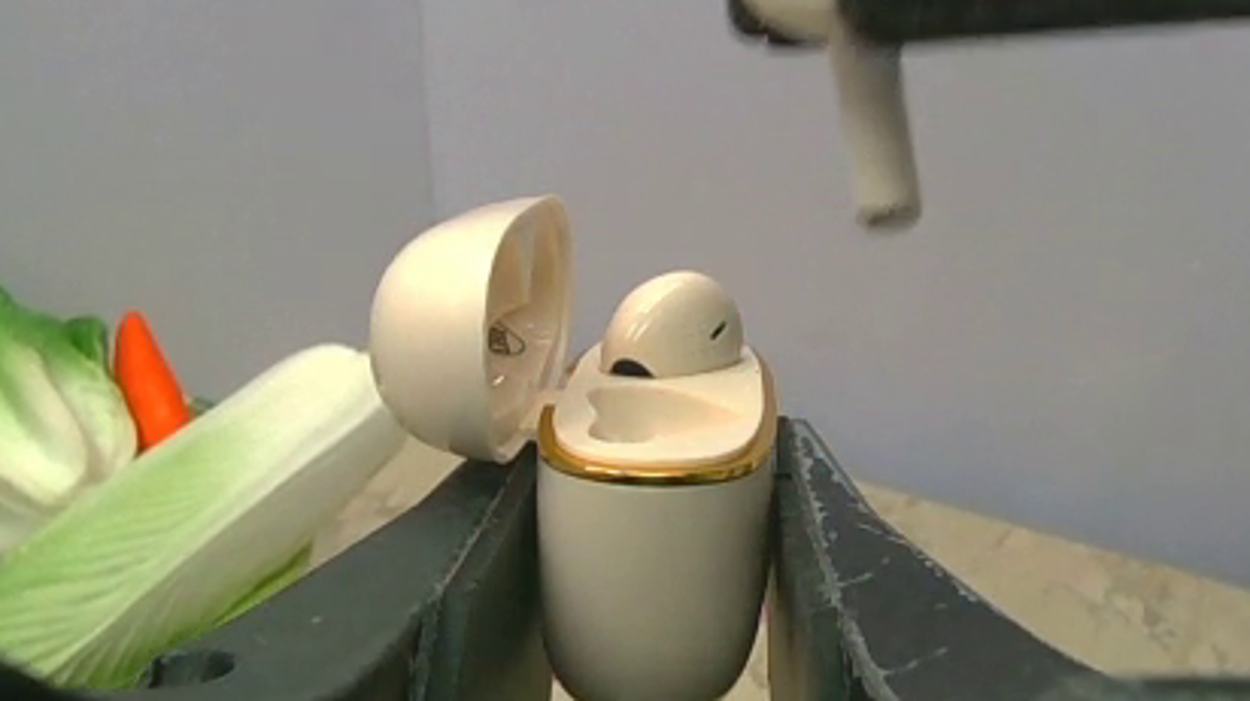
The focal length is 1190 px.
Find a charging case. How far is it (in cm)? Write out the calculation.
Position in the image: (653, 465)
Edges: (471, 214), (746, 658)
Size in the image = √((746 - 471)² + (658 - 214)²) = 522 px
Real size ≈ 5.0 cm
Depth = focal length · real size / size in the image = 1190 · 5.0 / 522 = 11.4 cm
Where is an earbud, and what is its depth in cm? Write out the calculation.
Position in the image: (681, 326)
Edges: (603, 334), (736, 315)
Size in the image = √((736 - 603)² + (334 - 315)²) = 134 px
Real size ≈ 1.5 cm
Depth = focal length · real size / size in the image = 1190 · 1.5 / 134 = 13.3 cm
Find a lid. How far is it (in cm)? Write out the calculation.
Position in the image: (471, 304)
Edges: (471, 213), (471, 456)
Size in the image = 456 - 213 = 243 px
Real size ≈ 2.3 cm
Depth = focal length · real size / size in the image = 1190 · 2.3 / 243 = 11.3 cm
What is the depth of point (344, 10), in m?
0.837
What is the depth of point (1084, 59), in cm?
67.9
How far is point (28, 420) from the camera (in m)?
0.534
